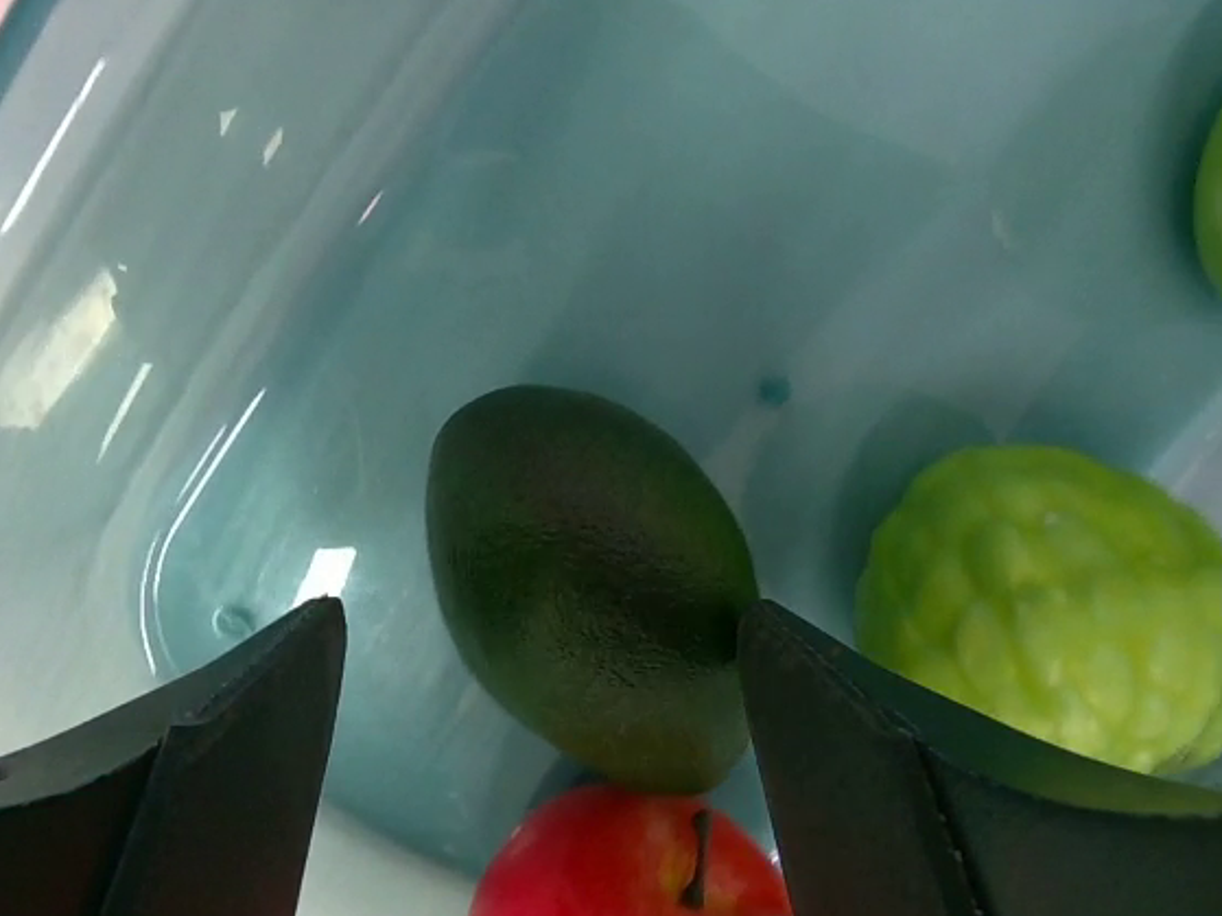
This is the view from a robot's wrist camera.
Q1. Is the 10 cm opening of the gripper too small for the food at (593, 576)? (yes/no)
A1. No

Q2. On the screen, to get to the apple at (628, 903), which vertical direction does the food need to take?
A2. Down

